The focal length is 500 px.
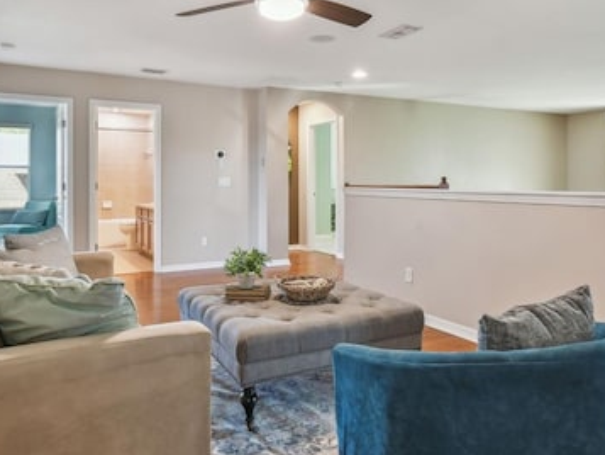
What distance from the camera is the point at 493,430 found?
1257 mm

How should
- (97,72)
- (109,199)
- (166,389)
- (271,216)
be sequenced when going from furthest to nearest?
(109,199) → (271,216) → (97,72) → (166,389)

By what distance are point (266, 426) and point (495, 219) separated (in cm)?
222

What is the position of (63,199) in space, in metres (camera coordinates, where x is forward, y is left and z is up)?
(5.76, 2.82, 0.34)

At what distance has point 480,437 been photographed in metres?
1.27

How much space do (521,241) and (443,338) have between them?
0.93 m

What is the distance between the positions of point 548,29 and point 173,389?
4.25 m

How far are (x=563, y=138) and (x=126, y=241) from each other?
8576 millimetres

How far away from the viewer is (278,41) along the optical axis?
4482 mm

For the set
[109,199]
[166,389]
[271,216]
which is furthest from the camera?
[109,199]

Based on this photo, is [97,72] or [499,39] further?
[97,72]

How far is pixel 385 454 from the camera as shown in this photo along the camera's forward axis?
1377mm

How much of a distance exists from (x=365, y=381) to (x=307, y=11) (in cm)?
230

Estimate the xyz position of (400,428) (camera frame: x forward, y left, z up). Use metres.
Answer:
(1.32, -0.25, -0.51)

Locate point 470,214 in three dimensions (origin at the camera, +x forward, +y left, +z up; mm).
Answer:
(3830, -1274, 105)

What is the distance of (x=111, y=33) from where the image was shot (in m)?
4.15

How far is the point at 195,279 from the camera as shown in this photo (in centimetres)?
591

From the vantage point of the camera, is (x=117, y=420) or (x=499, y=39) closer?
(x=117, y=420)

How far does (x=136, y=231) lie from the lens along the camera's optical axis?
8120 mm

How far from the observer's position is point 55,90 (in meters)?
5.60

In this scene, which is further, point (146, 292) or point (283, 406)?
point (146, 292)

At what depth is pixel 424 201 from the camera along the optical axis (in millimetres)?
4210

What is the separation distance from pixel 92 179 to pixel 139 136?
3.68 metres
